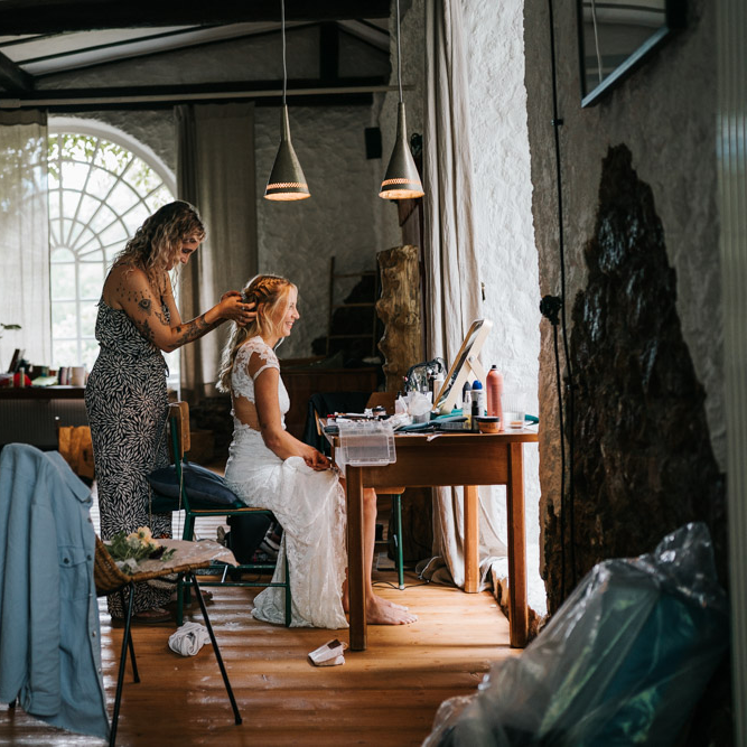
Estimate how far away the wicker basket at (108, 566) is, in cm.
255.5
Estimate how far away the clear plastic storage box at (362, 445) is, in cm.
323.0
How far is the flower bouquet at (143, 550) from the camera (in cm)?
268.8
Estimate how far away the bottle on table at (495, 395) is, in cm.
343.0
